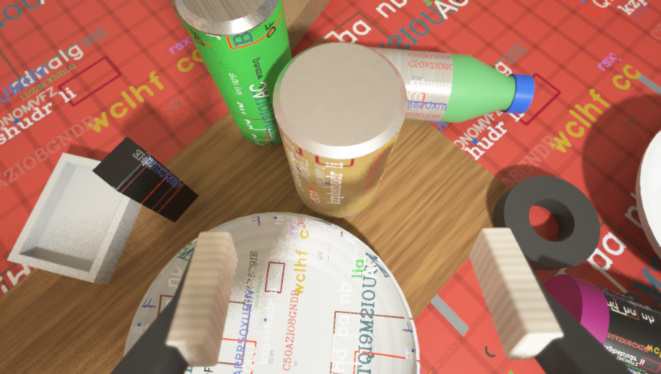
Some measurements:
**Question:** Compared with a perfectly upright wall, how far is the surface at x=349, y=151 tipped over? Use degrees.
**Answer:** 45°

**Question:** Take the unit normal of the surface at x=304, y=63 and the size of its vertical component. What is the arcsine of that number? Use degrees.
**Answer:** 90°

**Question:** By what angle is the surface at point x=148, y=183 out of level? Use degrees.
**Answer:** 90°

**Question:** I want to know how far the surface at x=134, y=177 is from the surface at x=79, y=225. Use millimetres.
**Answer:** 105 mm

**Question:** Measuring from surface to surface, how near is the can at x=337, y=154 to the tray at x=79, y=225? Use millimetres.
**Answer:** 114 mm

